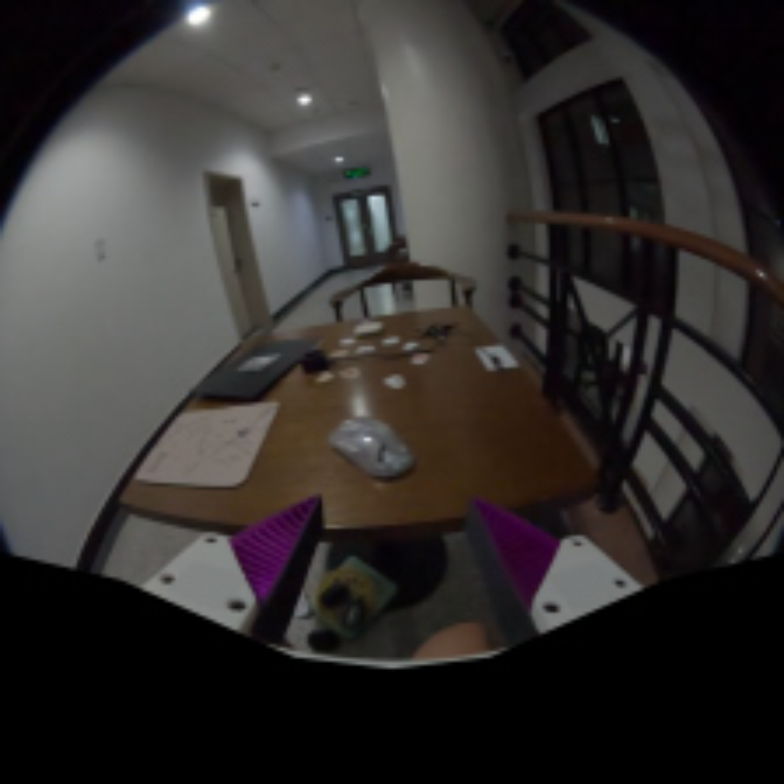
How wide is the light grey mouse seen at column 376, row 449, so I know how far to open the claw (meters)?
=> Approx. 0.056 m.
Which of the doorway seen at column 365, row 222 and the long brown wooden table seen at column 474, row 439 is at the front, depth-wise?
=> The long brown wooden table.
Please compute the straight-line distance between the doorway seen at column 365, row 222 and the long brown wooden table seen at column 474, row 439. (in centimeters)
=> Approx. 704.0 cm.
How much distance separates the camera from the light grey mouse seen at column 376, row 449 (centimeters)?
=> Approx. 35.9 cm.
